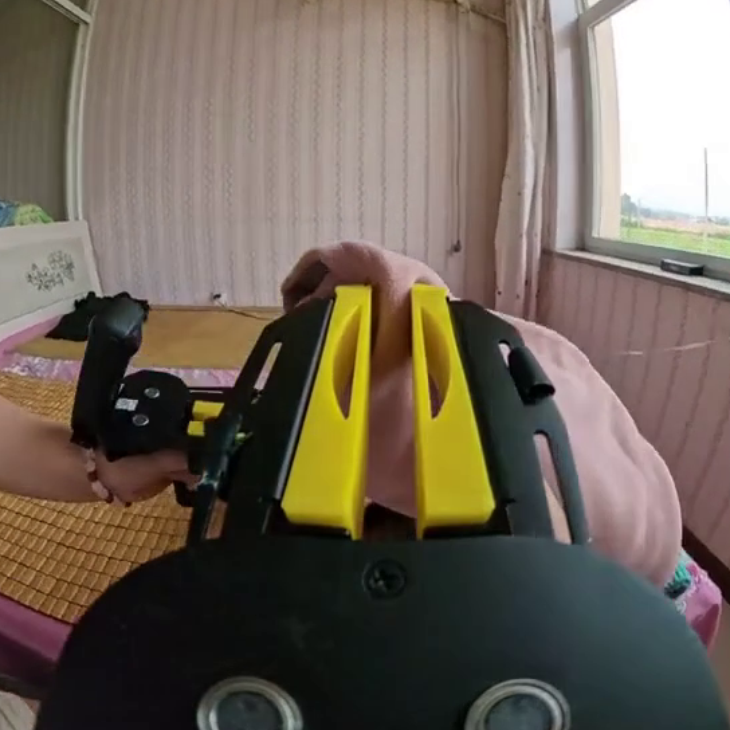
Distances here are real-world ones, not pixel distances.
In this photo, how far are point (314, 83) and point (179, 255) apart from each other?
4.571 feet

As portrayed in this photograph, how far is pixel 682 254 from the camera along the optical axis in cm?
126.1

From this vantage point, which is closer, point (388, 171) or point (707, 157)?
point (707, 157)

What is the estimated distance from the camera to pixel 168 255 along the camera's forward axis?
2228mm

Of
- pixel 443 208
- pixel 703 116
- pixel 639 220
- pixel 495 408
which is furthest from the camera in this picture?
pixel 443 208

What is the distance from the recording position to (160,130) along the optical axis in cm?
189.8

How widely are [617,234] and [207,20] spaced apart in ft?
9.470

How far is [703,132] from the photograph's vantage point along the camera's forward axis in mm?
992

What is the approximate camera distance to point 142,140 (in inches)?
75.34

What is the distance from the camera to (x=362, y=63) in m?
1.787

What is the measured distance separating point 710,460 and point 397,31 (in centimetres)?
276.9

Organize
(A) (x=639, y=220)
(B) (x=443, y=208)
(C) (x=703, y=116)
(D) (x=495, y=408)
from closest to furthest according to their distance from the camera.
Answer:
1. (D) (x=495, y=408)
2. (C) (x=703, y=116)
3. (A) (x=639, y=220)
4. (B) (x=443, y=208)

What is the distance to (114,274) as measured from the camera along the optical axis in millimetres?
2263

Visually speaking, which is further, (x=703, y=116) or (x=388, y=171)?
(x=388, y=171)

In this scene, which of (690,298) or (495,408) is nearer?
(495,408)

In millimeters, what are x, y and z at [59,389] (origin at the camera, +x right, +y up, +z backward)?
(-1164, -155, -1195)

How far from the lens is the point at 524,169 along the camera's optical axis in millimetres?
1799

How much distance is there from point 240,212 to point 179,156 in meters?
0.565

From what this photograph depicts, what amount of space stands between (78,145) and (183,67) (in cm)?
93.5

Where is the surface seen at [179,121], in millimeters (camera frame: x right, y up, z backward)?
(-1219, 1460, -1884)

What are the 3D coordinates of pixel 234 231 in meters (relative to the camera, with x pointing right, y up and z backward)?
(-0.835, 0.804, -2.184)

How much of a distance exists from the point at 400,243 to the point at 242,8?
187.8 centimetres

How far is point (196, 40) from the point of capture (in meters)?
1.666
